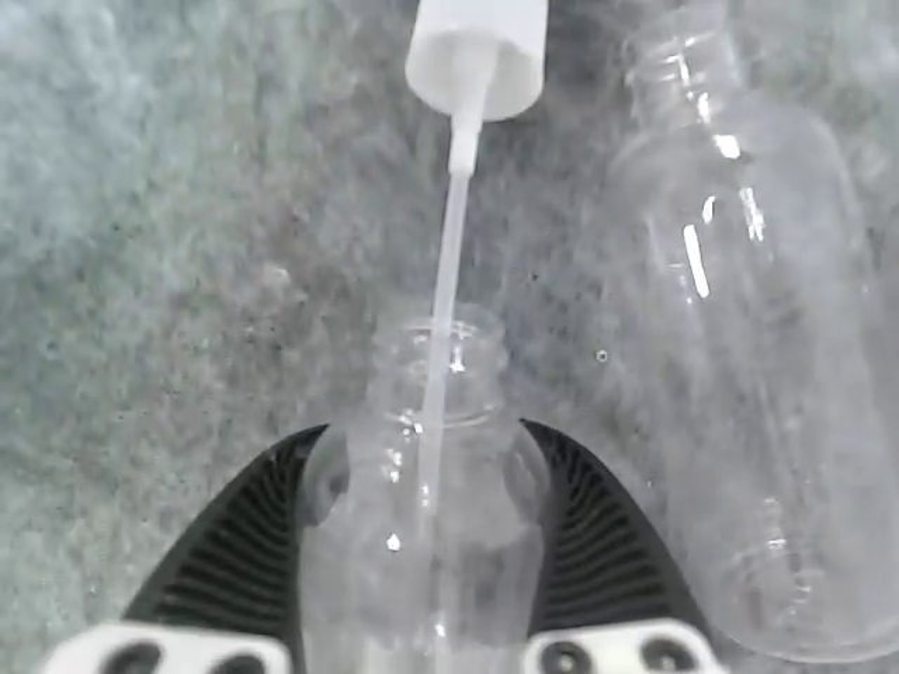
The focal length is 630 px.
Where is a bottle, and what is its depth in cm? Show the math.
Pixel: (388, 607)
Edges: (302, 489), (548, 489)
Apparent span = 548 - 302 = 246 px
Real span ~ 4.4 cm
Depth = focal length * real span / apparent span = 630 * 4.4 / 246 = 11.3 cm
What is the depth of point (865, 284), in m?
0.137
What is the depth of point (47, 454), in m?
0.136
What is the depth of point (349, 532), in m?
0.114
